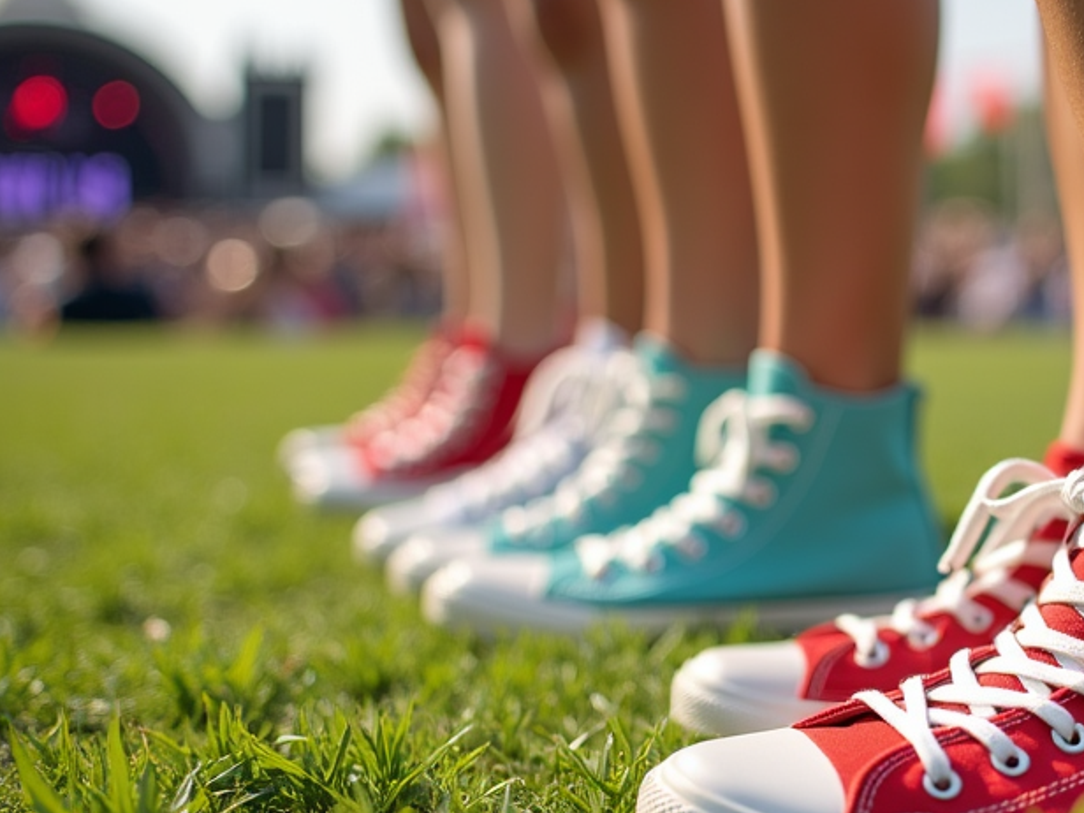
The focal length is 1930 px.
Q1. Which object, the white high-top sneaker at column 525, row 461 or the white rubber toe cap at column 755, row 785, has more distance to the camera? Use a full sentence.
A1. Of the two, the white high-top sneaker at column 525, row 461 and the white rubber toe cap at column 755, row 785, the farther is the white high-top sneaker.

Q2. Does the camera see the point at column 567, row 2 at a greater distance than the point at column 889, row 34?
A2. yes

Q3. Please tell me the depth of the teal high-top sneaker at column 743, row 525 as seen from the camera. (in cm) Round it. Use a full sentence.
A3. The teal high-top sneaker at column 743, row 525 has a depth from the camera of 89cm.

